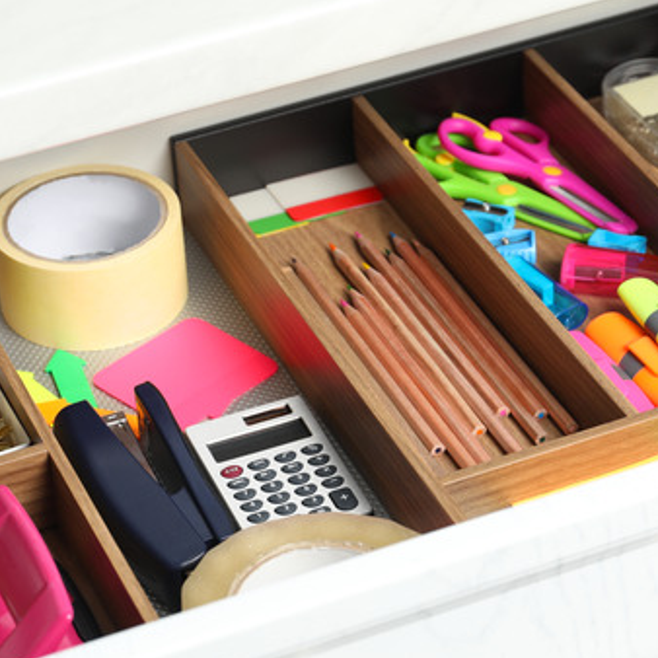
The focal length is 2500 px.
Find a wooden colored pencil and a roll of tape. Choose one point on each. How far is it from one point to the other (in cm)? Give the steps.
Wooden colored pencil: at (477, 329), depth ≈ 135.6 cm
Roll of tape: at (285, 551), depth ≈ 121.8 cm
Gap in the image plane ≈ 15.3 cm
Depth gap = 135.6 - 121.8 = 13.8 cm
Distance = √(gap in the image plane² + depth gap²) = √(15.3² + 13.8²) = 20.6 cm
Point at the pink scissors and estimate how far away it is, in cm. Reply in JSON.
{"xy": [530, 164], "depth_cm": 145.5}
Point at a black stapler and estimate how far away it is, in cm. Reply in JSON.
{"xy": [146, 491], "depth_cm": 123.8}
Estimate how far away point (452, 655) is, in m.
1.107
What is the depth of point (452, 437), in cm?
128.6
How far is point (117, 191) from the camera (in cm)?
142.7
